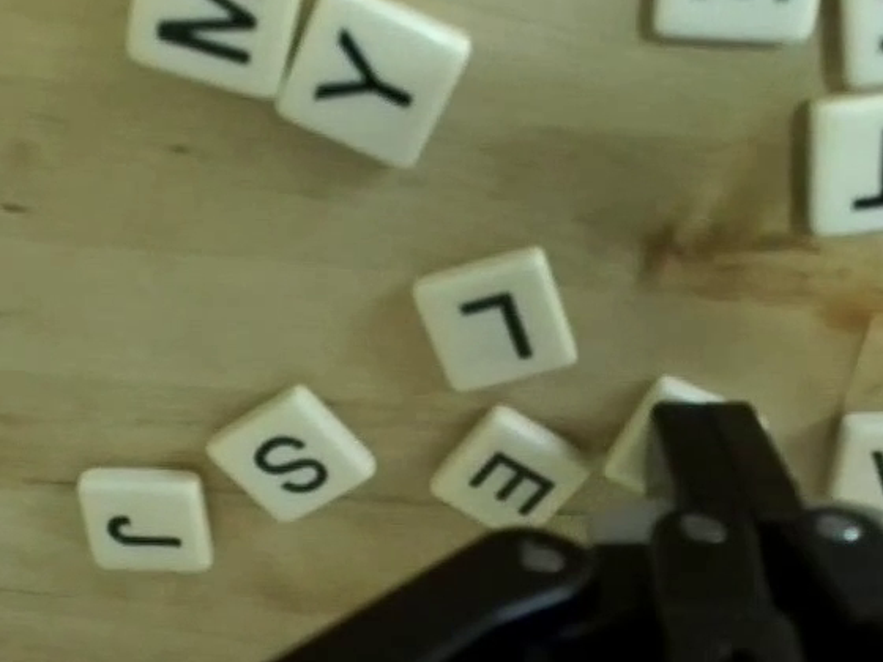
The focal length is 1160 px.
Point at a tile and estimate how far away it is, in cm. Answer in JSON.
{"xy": [377, 68], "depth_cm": 14.0}
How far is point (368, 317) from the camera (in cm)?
16.5
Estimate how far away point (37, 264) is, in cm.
16.0
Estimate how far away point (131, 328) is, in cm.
16.6
